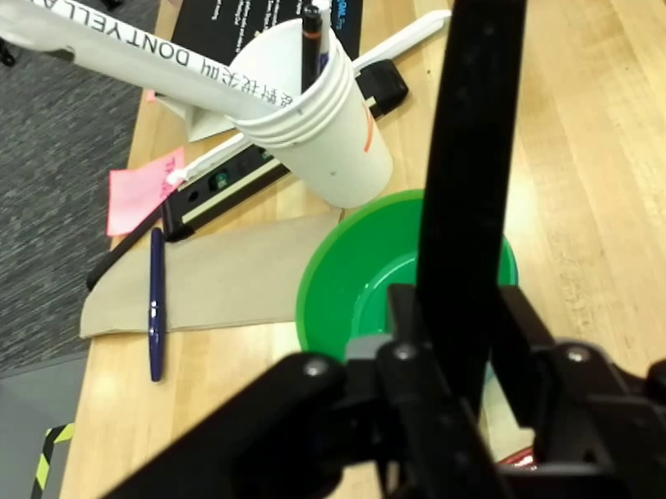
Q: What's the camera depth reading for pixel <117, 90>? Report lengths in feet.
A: 9.7 ft
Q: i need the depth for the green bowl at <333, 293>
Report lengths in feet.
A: 1.2 ft
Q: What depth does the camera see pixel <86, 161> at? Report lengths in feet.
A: 9.0 ft
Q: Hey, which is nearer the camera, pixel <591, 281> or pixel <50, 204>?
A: Pixel <591, 281>
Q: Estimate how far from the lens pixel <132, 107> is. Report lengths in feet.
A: 9.1 ft
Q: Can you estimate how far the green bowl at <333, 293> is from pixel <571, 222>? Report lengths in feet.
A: 0.5 ft
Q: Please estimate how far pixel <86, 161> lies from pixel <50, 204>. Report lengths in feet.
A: 0.8 ft
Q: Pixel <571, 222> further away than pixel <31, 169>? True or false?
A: False
